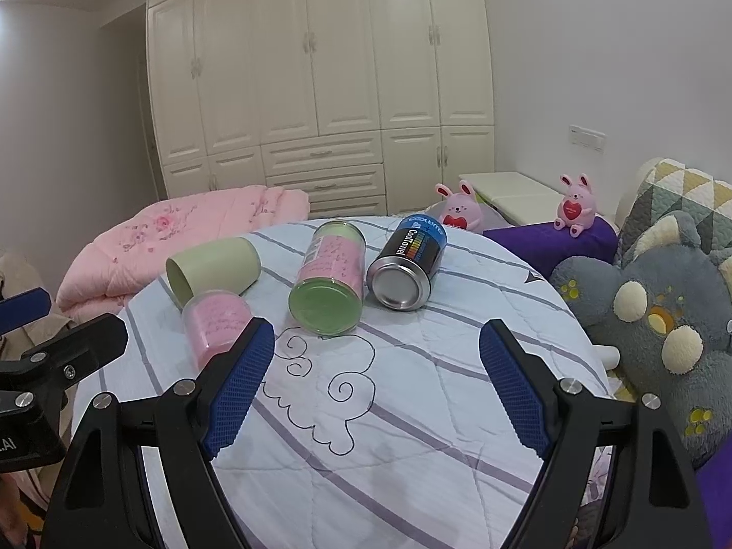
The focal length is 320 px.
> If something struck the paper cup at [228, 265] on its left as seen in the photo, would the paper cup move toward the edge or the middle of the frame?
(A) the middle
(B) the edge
(A)
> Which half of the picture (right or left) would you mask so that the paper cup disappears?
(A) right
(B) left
(B)
